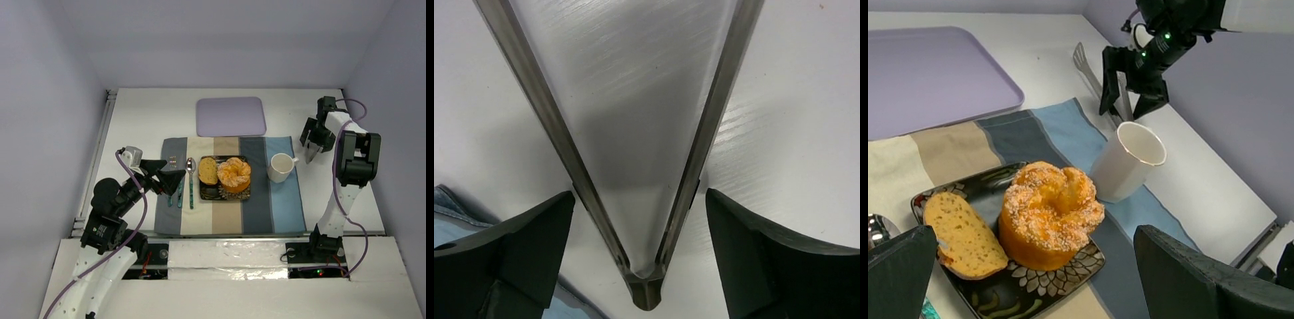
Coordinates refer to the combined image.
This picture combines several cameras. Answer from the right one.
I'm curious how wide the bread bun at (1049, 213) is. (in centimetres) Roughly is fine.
11 cm
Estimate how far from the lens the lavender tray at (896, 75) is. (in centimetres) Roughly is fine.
56 cm
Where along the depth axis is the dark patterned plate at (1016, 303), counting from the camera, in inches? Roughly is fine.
16 in
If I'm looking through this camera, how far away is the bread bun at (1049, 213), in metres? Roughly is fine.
0.43 m
